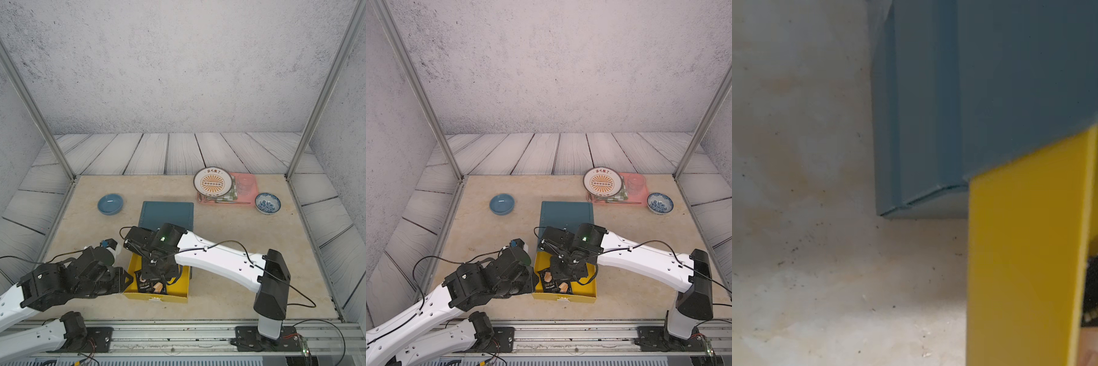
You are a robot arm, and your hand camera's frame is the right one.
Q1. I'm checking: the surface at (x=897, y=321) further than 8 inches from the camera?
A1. Yes

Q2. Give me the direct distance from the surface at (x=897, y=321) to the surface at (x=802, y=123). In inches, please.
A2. 5.0 inches

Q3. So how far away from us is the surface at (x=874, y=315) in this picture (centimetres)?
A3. 25.2 centimetres

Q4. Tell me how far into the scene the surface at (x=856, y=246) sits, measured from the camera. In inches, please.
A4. 10.0 inches

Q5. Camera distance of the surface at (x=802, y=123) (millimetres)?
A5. 256 millimetres

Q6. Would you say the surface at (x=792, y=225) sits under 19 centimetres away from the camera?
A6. No

